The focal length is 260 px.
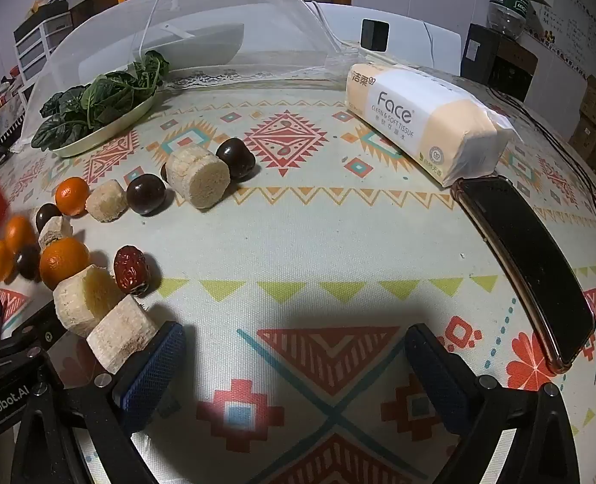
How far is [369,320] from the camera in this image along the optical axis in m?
0.118

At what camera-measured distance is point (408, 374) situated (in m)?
0.100

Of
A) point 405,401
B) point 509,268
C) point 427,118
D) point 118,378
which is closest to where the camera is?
point 118,378

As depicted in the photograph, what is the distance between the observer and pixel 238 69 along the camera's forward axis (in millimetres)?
288

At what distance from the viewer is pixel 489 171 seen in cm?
18.3

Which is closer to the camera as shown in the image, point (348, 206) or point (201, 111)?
point (348, 206)

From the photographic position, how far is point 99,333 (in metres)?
0.084

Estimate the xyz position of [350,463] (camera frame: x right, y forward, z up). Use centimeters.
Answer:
(2.2, 7.7, -8.9)

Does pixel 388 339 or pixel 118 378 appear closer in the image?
pixel 118 378

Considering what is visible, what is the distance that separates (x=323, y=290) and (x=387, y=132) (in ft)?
0.500

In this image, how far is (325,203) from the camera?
16.4 cm

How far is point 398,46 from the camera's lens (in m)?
0.591

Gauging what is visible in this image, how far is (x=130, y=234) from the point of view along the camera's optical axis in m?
0.148

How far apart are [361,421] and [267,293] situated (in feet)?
0.244

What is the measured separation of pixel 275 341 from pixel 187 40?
0.361m

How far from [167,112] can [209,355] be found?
0.931 ft

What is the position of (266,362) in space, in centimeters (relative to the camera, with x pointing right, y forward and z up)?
(-1.4, 10.5, -5.2)

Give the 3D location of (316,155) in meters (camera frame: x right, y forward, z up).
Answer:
(0.015, 0.196, 0.067)

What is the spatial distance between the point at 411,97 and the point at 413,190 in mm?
73

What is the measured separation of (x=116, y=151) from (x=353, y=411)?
29.5 cm

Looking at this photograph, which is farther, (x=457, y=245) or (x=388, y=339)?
(x=457, y=245)

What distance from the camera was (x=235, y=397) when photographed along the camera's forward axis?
0.312ft

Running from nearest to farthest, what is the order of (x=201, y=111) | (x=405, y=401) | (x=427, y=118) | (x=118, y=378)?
(x=118, y=378)
(x=405, y=401)
(x=427, y=118)
(x=201, y=111)
